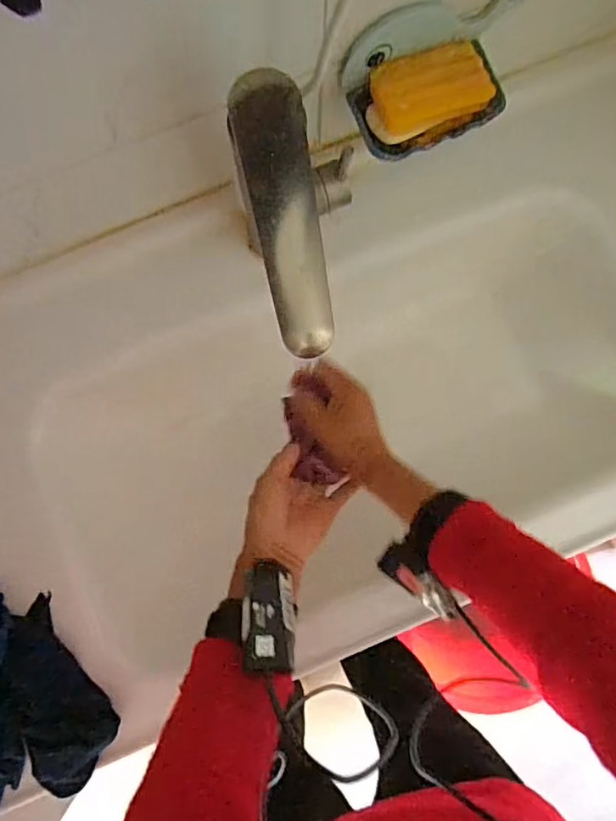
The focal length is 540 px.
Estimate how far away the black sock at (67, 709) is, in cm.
49.9
